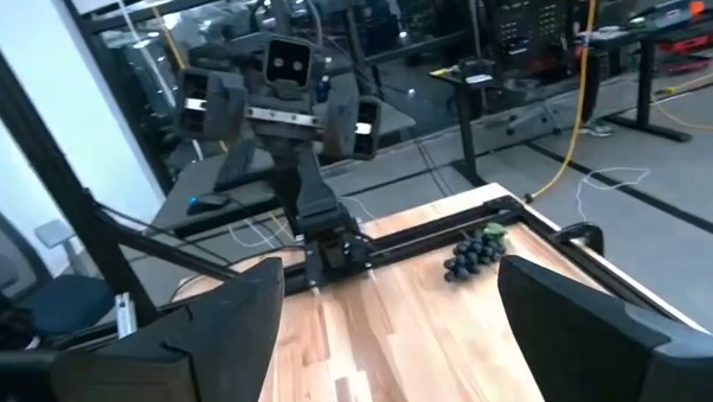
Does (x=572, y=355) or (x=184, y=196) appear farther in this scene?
(x=184, y=196)

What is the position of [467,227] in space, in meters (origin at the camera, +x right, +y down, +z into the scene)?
(0.219, 0.051, 0.754)

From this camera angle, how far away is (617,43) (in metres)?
2.359

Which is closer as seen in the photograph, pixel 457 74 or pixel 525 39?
pixel 525 39

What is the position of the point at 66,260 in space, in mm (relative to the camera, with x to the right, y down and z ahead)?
(-1343, 275, 1770)

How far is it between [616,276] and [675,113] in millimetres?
3534

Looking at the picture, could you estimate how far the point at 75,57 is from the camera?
2.956 meters

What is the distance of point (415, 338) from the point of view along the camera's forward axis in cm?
55.5

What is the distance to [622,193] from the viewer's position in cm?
229.1

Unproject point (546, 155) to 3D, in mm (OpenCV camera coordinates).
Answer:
(1509, -357, 3018)

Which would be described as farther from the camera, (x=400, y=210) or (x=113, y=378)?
(x=400, y=210)

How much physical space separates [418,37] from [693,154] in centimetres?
230.6

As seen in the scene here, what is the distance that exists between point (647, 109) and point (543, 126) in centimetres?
76.3

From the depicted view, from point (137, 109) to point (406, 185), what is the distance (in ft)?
8.000

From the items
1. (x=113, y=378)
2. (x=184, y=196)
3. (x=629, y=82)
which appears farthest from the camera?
(x=629, y=82)

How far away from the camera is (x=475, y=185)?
2869mm

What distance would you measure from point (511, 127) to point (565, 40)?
122.2 centimetres

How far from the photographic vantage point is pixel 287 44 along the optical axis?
1.290ft

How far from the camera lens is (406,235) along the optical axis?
77.9 cm

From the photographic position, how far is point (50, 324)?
1427mm

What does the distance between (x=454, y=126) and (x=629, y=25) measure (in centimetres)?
164.5

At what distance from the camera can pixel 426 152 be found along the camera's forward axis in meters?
3.623

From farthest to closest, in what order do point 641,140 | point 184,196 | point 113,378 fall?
point 641,140 → point 184,196 → point 113,378
